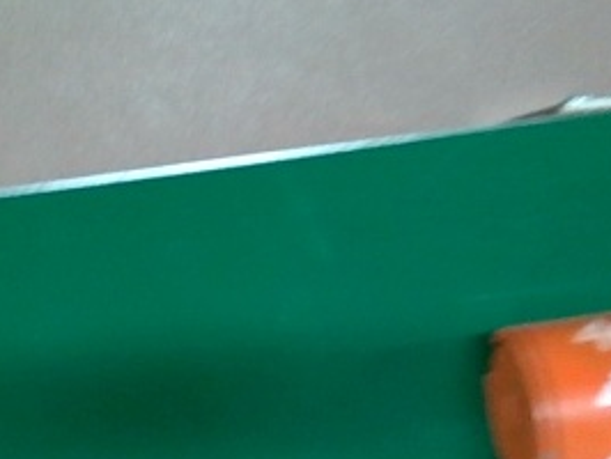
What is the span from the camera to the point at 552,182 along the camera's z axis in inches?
10.02

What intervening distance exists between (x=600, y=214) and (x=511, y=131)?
0.112 feet

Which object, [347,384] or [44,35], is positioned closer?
[347,384]

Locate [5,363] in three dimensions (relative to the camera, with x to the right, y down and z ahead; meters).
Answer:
(-0.084, 0.037, 0.240)

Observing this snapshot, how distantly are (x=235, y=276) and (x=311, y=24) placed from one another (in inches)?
4.35

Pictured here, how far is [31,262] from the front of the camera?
240mm

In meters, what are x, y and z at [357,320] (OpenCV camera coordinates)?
(0.014, 0.026, 0.250)

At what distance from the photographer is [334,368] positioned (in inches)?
9.82

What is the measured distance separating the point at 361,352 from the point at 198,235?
0.06 meters

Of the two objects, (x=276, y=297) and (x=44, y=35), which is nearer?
(x=276, y=297)

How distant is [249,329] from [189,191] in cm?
4.1

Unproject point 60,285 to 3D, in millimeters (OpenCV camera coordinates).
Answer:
(-68, 15, 241)

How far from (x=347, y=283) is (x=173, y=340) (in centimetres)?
5.1

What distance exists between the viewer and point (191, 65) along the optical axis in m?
0.31

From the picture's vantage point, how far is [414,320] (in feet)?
0.82

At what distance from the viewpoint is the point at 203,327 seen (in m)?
0.24

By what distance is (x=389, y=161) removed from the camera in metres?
0.25

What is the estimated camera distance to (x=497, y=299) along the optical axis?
25.4 cm

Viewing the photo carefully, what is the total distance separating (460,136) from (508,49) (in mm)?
85

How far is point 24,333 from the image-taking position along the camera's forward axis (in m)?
0.24
